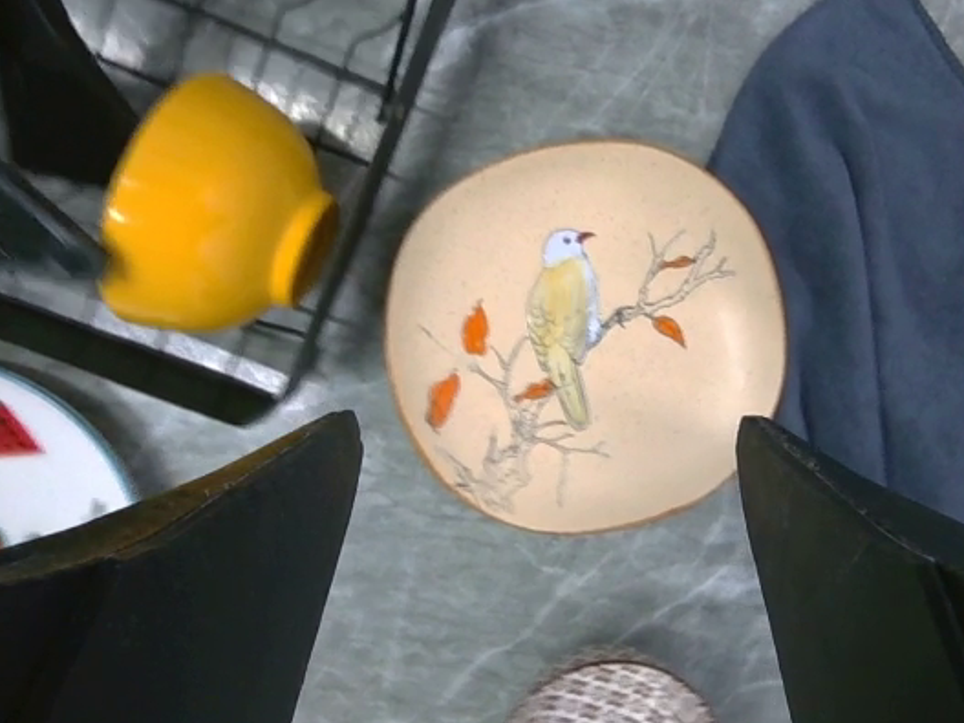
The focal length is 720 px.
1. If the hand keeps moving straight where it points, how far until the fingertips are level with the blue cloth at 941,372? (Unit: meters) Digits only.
0.159
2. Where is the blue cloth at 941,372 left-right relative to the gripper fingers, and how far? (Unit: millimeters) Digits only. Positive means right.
208
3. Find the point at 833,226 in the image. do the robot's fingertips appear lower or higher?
lower
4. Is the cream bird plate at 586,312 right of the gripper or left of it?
right
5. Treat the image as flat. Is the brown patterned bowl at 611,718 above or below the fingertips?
below
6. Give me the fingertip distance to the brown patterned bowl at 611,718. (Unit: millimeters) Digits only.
274
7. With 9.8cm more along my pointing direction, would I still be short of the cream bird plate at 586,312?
yes
